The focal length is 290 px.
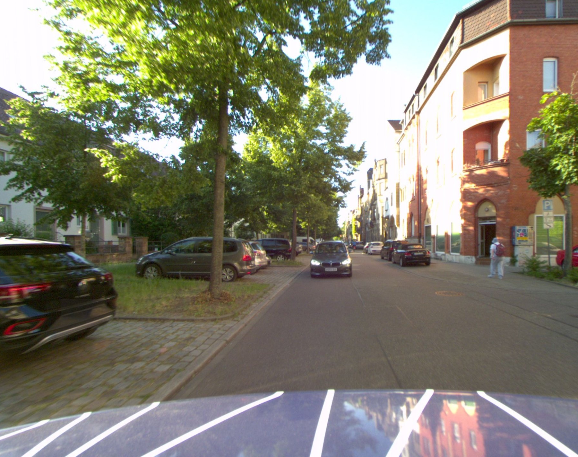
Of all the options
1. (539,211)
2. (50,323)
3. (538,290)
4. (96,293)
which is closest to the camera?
(50,323)

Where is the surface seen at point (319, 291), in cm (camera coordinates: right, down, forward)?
(108, 208, 957)

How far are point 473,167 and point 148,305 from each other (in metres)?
17.6

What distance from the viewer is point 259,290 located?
30.8 ft

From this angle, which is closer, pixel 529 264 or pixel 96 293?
pixel 96 293

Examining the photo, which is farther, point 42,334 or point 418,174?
point 418,174

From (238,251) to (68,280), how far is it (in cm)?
692

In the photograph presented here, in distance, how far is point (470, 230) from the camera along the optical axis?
15.9 m

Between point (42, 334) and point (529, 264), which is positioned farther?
point (529, 264)

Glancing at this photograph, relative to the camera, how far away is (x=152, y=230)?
82.2 feet

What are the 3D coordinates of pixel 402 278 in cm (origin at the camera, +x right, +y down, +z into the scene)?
(514, 222, 1235)

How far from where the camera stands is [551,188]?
10194 millimetres

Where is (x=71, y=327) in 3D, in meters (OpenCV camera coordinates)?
(-2.61, 1.22, 3.98)

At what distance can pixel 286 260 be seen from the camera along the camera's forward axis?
1953cm

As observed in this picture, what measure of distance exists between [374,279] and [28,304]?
10.8 meters

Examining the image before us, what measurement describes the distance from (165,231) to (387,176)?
3482 cm

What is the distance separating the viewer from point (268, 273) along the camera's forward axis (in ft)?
49.3

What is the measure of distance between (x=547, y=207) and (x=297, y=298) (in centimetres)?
1189

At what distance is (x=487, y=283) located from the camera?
10.4m

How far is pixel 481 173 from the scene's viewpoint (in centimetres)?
1538

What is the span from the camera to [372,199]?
6139 cm

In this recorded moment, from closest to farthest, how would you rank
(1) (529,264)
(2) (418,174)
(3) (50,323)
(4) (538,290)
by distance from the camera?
(3) (50,323)
(4) (538,290)
(1) (529,264)
(2) (418,174)

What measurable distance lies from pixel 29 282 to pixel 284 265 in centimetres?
1505
